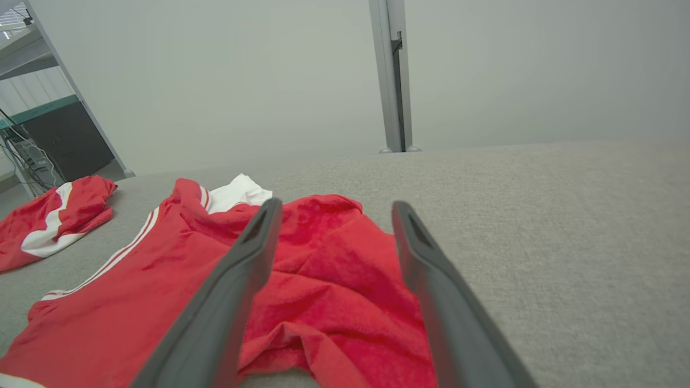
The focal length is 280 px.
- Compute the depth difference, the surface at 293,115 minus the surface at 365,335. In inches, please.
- 21.6 inches
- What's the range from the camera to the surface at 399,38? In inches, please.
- 22.1 inches
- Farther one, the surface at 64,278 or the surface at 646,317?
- the surface at 64,278
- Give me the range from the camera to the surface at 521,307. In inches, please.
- 6.7 inches
